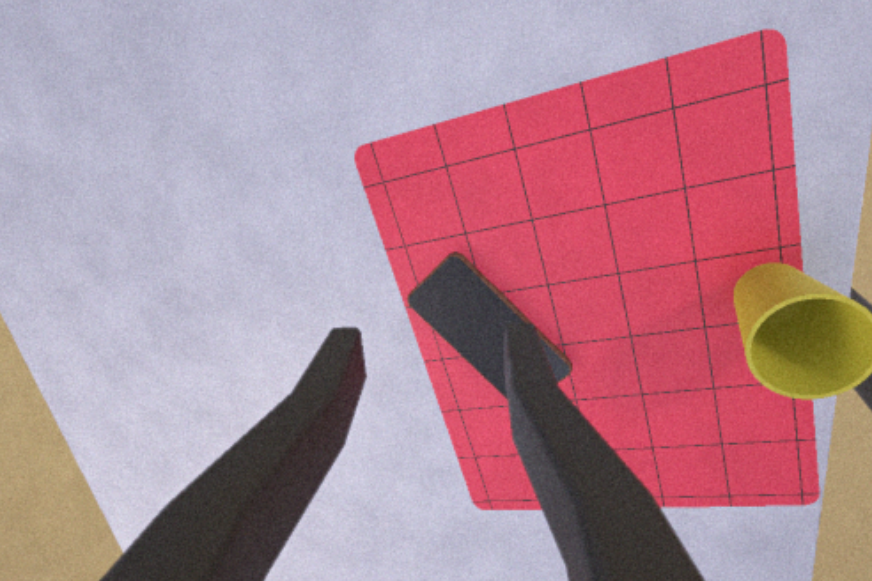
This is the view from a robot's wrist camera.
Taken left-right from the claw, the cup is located 24.9 centimeters right.
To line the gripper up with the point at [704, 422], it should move 21.2 centimeters right and 22.5 centimeters down.
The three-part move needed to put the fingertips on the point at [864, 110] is 26.7 centimeters right, 3.6 centimeters up and 21.8 centimeters forward.
